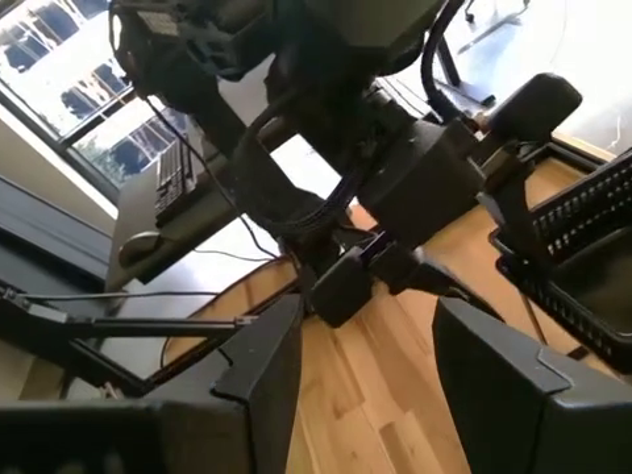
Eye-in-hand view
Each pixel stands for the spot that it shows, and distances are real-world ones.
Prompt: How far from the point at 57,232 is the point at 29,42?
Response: 1.18 metres.

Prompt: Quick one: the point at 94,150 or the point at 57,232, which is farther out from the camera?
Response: The point at 94,150.

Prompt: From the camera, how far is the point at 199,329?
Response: 0.62 metres.

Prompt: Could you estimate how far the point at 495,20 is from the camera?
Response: 2.95 metres.

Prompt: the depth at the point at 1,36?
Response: 2.58 metres.

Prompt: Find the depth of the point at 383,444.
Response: 0.47 metres.

